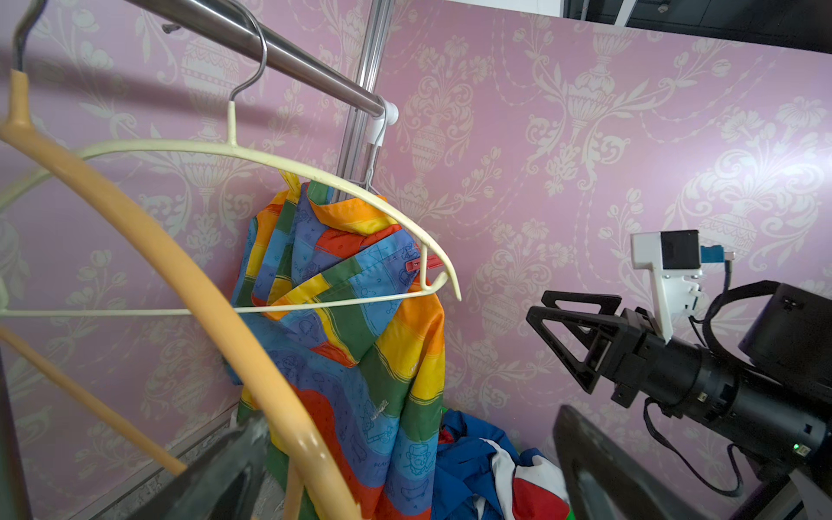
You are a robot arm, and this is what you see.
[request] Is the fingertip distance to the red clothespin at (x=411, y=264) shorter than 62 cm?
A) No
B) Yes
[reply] B
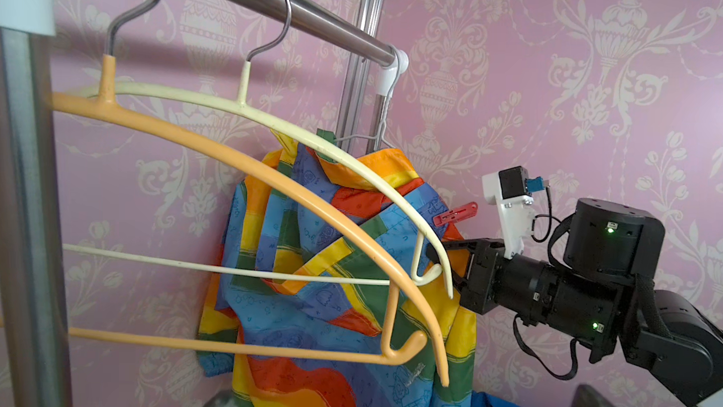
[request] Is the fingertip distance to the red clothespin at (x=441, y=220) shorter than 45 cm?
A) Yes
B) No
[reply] A
